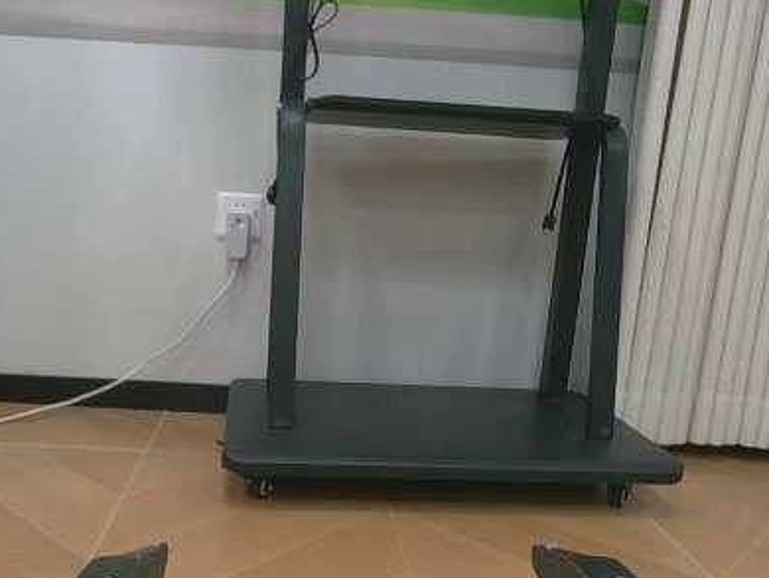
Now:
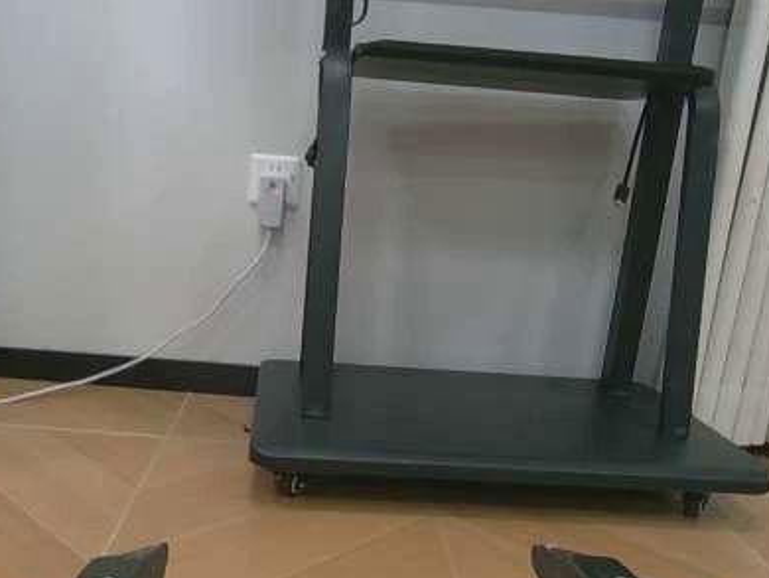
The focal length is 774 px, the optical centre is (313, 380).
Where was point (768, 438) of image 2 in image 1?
[688, 438]
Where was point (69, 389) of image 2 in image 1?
[54, 410]
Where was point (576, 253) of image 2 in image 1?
[514, 276]
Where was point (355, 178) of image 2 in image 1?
[313, 213]
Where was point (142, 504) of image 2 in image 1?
[127, 508]
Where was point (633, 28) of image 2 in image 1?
[554, 76]
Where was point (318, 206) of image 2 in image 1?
[279, 240]
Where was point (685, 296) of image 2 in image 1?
[604, 313]
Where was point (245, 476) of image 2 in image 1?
[218, 482]
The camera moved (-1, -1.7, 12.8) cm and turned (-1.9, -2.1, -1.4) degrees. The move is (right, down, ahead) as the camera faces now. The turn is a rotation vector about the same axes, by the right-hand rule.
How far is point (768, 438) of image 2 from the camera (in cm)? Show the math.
Same point in image 1: (688, 438)
Lens distortion: small
Corrected for the turn = (688, 438) rotated by (1.9, 2.1, 1.4) degrees = (722, 423)
Disparity in x = 722 - 768 = -46 px
Pixels from centre = 722 - 313 = 409 px
Depth = (focal length * move right - pixels from centre * move ahead) / disparity = (774 * (-1) - 409 * 12.8) / (-46) = (-774 - 5235.2) / (-46) = -6009.2 / (-46) = 130.6 cm
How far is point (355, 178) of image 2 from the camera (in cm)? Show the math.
Same point in image 1: (313, 213)
Lens distortion: small
Corrected for the turn = (313, 213) rotated by (1.9, 2.1, 1.4) degrees = (346, 186)
Disparity in x = 346 - 355 = -9 px, too small to triangulate
Depth ≈ 132.1 cm
